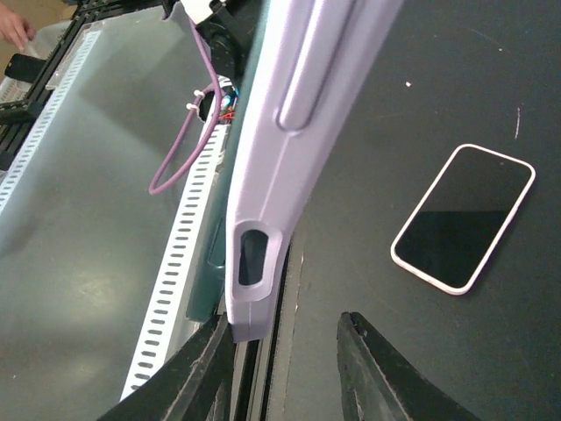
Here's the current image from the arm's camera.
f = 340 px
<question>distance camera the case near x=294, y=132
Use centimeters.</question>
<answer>I'd say 5.0 cm.</answer>
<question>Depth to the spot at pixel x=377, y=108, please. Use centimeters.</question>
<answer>It's about 42.3 cm away.</answer>
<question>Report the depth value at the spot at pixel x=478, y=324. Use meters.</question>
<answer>The depth is 0.288 m.</answer>
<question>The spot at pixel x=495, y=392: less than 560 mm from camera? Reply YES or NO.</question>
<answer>YES</answer>
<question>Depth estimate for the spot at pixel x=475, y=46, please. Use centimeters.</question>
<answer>The camera is 42.4 cm from the spot at pixel x=475, y=46.</answer>
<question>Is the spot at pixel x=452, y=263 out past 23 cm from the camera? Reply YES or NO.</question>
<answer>YES</answer>
